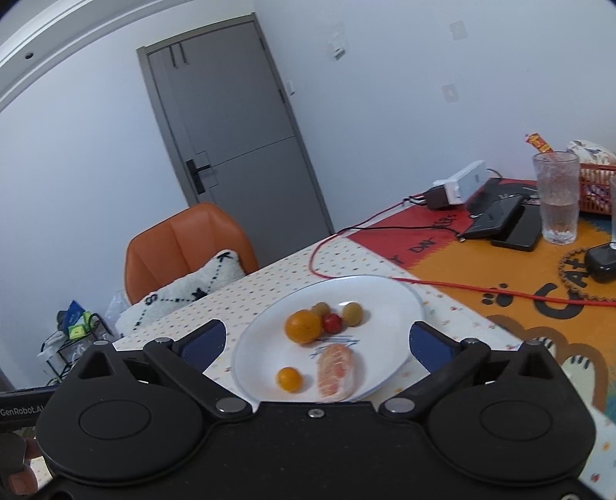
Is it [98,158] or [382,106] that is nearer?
[382,106]

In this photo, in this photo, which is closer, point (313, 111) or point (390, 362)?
point (390, 362)

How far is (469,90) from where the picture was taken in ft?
2.026

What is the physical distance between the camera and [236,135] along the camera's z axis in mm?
1734

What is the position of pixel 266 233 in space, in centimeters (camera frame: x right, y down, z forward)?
(-35.1, -14.0, 197.6)

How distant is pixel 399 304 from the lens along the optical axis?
11.84 inches

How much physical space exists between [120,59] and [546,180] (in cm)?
228.7

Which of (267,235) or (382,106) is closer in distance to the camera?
(382,106)

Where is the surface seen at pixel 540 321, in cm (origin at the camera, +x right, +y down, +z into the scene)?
(22.8, 6.9, 22.2)

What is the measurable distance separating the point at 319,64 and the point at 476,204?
3.730 feet

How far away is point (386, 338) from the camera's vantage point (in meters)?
0.286

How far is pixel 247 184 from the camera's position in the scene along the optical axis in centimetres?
184.7

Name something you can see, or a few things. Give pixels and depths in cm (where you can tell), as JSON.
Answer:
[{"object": "power strip", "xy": [462, 182], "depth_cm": 50.8}, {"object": "small yellow tomato", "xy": [289, 378], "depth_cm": 25.4}, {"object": "white plate", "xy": [389, 307], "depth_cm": 31.2}, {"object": "red cable", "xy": [462, 287]}, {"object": "red cherry tomato", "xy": [332, 323], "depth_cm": 32.1}, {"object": "red basket", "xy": [596, 189]}]

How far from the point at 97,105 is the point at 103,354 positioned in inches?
84.12

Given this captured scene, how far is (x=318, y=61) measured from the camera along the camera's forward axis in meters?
1.216

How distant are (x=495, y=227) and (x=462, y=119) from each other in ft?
1.634

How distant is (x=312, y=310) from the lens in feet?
1.120

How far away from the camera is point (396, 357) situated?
24.7 centimetres
